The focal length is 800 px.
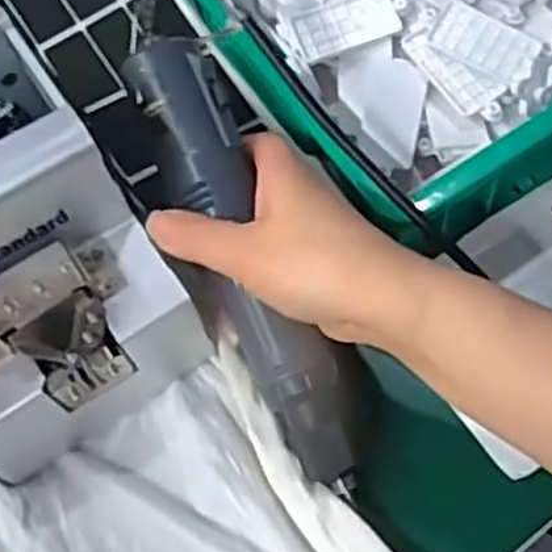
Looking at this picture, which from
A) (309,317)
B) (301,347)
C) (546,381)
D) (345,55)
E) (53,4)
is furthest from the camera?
(53,4)

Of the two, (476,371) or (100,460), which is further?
(100,460)

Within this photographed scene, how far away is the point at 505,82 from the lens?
0.42 metres

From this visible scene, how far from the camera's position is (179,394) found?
44.0 cm

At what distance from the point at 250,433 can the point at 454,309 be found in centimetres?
14.4

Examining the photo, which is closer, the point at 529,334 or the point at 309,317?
the point at 529,334

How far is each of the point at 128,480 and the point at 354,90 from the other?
0.24 metres

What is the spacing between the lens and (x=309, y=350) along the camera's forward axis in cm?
39.4

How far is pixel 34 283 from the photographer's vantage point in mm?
365

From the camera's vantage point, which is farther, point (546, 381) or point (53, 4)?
point (53, 4)

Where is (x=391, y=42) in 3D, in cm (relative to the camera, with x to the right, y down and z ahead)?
(6.6, -13.3, 44.6)

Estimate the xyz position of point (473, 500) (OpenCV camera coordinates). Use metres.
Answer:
(0.102, 0.114, 0.404)

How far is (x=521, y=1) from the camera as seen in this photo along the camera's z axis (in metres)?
0.43

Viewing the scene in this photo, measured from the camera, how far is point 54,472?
1.427ft

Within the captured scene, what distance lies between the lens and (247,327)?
0.40 meters

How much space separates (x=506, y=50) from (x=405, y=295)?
0.18 metres

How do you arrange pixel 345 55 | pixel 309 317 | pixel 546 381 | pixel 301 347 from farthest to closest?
pixel 345 55 > pixel 301 347 > pixel 309 317 > pixel 546 381

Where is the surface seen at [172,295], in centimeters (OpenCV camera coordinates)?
(-4.8, 0.9, 38.6)

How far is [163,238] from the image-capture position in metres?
0.39

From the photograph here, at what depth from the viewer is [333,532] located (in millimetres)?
389

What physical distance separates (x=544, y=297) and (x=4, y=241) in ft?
0.94

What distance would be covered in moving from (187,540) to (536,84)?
29.8 cm

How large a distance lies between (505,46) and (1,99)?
0.27m
